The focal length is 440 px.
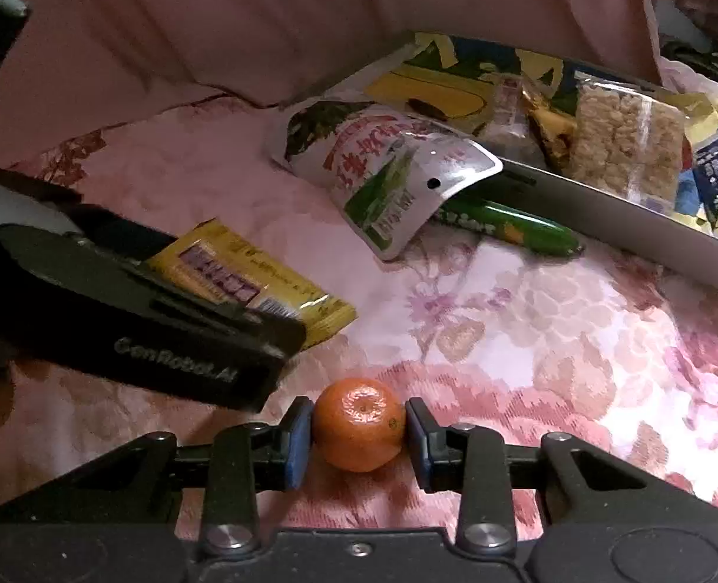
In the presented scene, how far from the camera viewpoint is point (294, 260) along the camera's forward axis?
231 millimetres

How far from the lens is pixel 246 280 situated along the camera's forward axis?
7.95 inches

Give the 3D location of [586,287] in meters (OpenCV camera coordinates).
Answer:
(0.122, -0.003, 0.214)

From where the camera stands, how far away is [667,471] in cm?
14.6

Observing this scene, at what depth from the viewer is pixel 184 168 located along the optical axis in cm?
30.0

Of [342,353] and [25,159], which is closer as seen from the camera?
[342,353]

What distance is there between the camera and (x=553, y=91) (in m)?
0.38

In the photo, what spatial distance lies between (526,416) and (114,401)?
177 millimetres

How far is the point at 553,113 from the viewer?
25.9 centimetres

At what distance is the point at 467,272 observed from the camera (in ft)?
0.73

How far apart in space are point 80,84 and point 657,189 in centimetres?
54.8

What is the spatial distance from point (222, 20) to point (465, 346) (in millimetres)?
418

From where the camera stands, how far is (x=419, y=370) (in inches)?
7.27

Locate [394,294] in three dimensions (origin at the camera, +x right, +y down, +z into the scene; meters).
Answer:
(0.018, 0.001, 0.215)

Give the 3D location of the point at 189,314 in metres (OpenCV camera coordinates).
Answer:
(-0.045, 0.006, 0.111)

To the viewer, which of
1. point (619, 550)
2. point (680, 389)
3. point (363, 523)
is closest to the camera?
point (619, 550)

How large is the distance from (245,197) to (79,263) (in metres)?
0.18

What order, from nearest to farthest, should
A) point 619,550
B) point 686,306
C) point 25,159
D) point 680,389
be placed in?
1. point 619,550
2. point 680,389
3. point 686,306
4. point 25,159

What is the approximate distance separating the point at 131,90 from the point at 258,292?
1.187ft

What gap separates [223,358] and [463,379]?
0.11 m

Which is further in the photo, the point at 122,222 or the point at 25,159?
the point at 25,159

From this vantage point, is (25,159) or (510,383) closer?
(510,383)

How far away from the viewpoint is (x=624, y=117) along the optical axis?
23.1 centimetres
